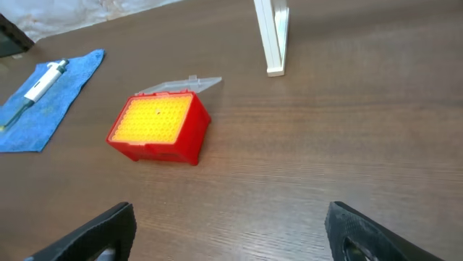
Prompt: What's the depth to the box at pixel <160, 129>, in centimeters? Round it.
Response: 31 centimeters

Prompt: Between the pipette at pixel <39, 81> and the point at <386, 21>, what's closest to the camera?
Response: The point at <386, 21>

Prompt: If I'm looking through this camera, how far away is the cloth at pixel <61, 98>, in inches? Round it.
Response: 23 inches

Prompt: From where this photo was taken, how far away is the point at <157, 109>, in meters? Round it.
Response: 0.34 meters

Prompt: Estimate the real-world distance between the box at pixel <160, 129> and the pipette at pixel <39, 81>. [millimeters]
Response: 542 millimeters

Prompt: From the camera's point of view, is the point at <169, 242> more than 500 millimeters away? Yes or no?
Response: No

